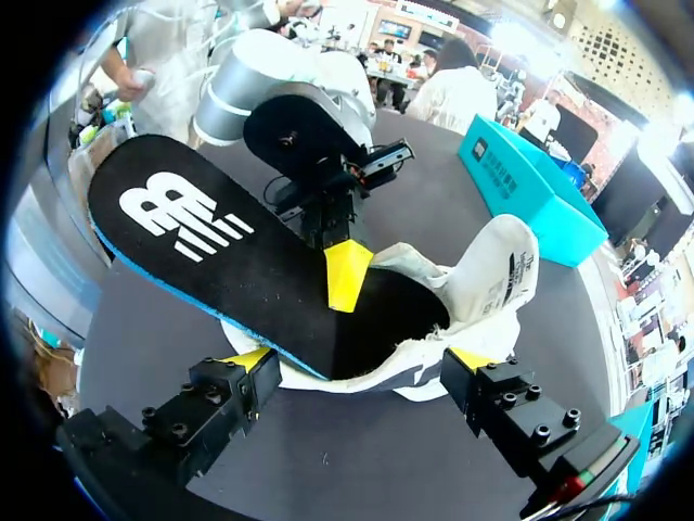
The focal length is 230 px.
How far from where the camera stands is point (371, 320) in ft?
0.46

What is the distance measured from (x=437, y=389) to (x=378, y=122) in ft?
2.17

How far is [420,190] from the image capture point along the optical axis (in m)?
0.39

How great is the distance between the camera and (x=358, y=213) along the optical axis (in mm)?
144

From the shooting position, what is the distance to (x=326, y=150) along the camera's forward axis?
14.8 cm

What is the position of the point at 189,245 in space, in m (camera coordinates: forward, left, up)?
(0.065, 0.062, 0.008)

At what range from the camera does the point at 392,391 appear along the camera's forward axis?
19.6 cm

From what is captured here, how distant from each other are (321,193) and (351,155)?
0.120 ft

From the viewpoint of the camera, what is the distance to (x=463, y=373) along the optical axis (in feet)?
0.27

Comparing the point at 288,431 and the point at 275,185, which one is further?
the point at 275,185

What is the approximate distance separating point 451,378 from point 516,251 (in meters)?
0.08

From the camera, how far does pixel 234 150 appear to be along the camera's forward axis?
36.7 centimetres

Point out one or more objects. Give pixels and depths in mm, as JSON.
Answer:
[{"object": "black insole", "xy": [217, 243], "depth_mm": 76}]

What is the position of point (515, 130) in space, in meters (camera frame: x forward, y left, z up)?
(2.970, -2.853, 2.532)

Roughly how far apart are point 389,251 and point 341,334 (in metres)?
0.06

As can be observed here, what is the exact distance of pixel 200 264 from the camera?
67 millimetres

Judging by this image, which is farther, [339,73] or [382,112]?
[382,112]

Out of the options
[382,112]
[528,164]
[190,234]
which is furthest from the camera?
[382,112]
